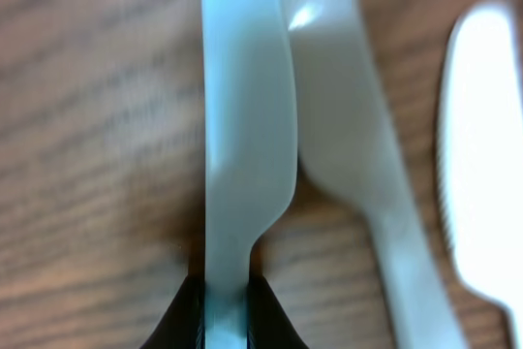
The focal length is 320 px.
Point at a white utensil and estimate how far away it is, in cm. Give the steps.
Position in the image: (349, 149)
Opposite edges: (325, 190), (403, 165)
Span in the image = √((403 - 325)² + (190 - 165)²) = 82 px
Physical span ≈ 2.1 cm
Depth = focal length · physical span / span in the image = 320 · 2.1 / 82 = 8.2 cm
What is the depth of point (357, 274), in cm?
9.5
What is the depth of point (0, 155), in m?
0.08
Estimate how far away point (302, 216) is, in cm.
8.9
